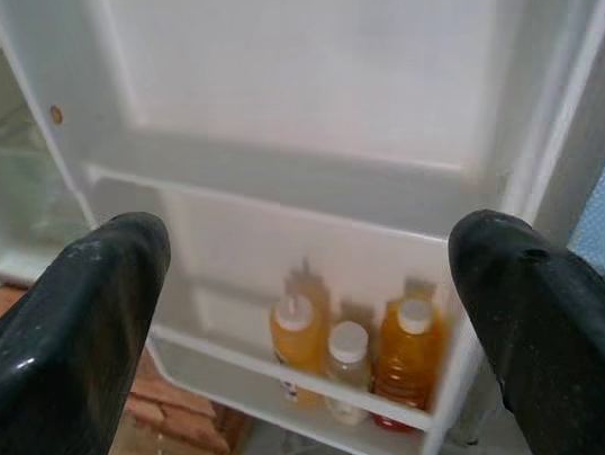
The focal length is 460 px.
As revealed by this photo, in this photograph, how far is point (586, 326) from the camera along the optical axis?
63mm

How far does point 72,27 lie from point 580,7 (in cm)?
34.4

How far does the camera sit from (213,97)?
37.1cm

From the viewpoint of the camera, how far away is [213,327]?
613 mm

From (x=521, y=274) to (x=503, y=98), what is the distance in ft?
0.779

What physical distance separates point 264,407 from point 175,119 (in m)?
0.372

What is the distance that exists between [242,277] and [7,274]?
587 millimetres

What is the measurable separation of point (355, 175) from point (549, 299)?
10.84 inches

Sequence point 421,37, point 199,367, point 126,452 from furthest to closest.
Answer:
point 126,452, point 199,367, point 421,37

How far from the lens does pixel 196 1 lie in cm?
32.2

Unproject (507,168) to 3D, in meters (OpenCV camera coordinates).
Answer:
(0.118, -0.034, 0.266)

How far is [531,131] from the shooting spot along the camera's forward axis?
23.2 centimetres

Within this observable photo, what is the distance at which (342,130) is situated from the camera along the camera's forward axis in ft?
1.137

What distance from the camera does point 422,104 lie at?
0.313 m

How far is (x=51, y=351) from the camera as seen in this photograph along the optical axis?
0.183 feet

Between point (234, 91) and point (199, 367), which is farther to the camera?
point (199, 367)

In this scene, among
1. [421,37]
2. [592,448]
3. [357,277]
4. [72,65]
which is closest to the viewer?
[592,448]

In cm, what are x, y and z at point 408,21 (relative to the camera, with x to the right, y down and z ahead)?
(6.6, -12.8, 28.2)

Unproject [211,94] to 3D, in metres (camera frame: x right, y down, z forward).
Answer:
(-0.075, -0.110, 0.369)

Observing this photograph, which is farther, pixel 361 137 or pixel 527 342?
pixel 361 137

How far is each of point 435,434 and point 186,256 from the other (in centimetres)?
33.0

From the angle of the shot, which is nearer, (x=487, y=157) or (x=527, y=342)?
(x=527, y=342)

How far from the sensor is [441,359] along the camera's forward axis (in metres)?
0.447
